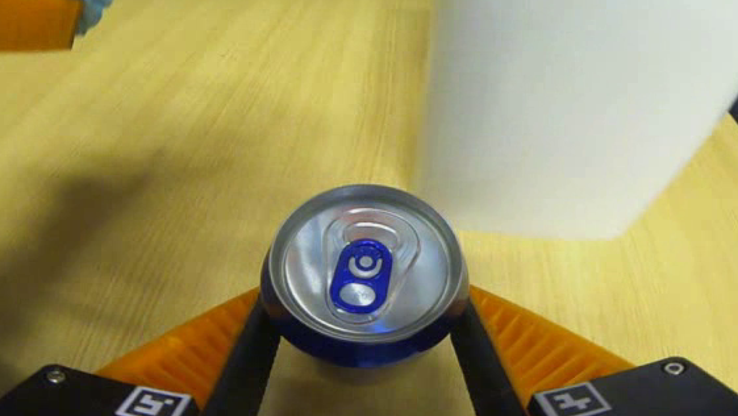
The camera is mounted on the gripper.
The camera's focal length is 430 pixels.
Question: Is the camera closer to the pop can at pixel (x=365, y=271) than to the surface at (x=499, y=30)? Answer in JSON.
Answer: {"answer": true}

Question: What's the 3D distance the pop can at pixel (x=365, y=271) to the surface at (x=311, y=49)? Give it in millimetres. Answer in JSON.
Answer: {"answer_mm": 329}

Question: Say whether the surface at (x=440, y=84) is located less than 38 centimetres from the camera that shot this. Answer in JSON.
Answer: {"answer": true}

